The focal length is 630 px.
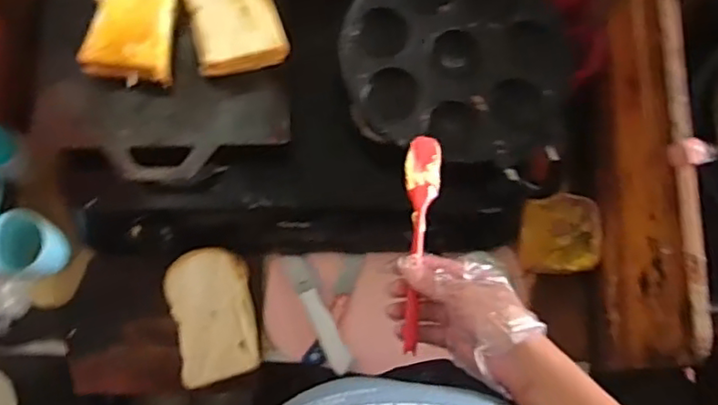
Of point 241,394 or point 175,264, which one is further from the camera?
point 241,394

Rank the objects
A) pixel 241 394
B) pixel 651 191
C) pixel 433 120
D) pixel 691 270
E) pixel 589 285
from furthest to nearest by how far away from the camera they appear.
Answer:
pixel 241 394, pixel 589 285, pixel 433 120, pixel 651 191, pixel 691 270

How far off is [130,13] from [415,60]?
1.110 ft

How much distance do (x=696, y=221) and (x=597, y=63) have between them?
0.956 ft

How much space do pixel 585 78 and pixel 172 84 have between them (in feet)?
1.76

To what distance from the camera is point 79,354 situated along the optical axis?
31.73 inches

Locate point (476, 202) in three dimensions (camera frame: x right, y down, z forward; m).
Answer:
(0.157, 0.001, 0.834)

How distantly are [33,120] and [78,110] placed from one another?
0.191 feet

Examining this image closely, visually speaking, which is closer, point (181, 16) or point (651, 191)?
point (651, 191)

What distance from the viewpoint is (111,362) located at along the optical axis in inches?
31.91

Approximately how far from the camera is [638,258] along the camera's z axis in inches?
27.46

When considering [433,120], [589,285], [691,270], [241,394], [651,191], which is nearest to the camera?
[691,270]

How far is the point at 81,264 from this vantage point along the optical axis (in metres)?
0.83

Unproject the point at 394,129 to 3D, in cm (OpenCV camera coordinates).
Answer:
(4.2, -8.6, 74.9)

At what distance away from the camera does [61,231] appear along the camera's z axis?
0.81 metres

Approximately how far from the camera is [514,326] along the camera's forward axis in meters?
0.49

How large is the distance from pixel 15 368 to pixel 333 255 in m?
0.80

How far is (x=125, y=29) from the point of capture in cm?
72.8

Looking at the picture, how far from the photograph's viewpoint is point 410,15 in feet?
2.64

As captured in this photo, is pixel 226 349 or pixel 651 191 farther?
pixel 226 349

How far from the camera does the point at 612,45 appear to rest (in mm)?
793

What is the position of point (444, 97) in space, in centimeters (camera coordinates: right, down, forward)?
(10.0, -12.4, 73.9)

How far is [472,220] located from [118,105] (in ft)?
1.54
